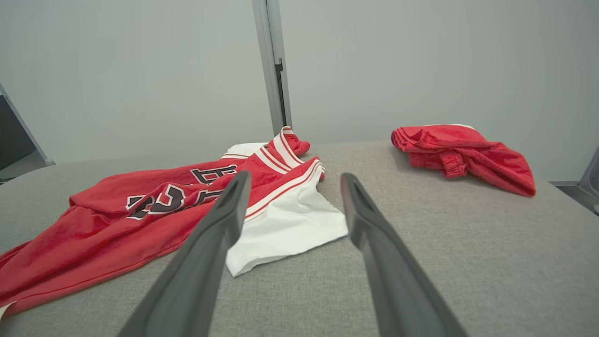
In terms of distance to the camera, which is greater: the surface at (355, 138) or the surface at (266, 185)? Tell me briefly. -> The surface at (355, 138) is the more distant one.
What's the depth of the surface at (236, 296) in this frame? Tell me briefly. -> It's about 7.6 inches away.
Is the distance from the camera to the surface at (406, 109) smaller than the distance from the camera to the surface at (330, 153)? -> No.
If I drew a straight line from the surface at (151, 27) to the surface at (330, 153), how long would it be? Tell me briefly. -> ~25.2 inches
